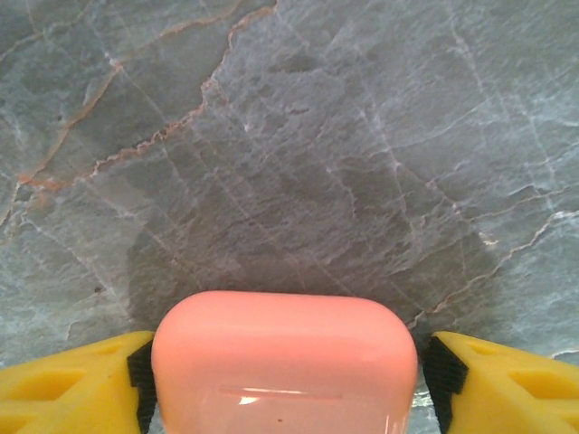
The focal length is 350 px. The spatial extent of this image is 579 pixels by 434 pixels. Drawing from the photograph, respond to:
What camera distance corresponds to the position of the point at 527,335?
89 mm

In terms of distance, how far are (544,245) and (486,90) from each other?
3.9 centimetres

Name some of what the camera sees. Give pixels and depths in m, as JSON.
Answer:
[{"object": "pink case", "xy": [285, 357], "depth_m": 0.071}]

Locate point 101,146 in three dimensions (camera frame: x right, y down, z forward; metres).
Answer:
(-0.044, -0.016, 0.081)

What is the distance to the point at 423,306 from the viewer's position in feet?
0.290

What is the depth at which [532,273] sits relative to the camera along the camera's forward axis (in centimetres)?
8.4

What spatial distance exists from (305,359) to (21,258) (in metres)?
0.078

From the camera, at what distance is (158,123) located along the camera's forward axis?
0.079 m

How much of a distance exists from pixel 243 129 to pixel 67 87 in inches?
1.58

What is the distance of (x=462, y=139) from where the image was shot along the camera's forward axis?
7.6 cm

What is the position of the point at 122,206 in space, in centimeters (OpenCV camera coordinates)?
(-4.1, -0.2, 8.5)

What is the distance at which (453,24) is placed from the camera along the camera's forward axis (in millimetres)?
70

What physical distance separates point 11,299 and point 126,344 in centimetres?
4.1

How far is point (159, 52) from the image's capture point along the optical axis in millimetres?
75

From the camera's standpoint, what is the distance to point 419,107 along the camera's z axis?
0.075 metres
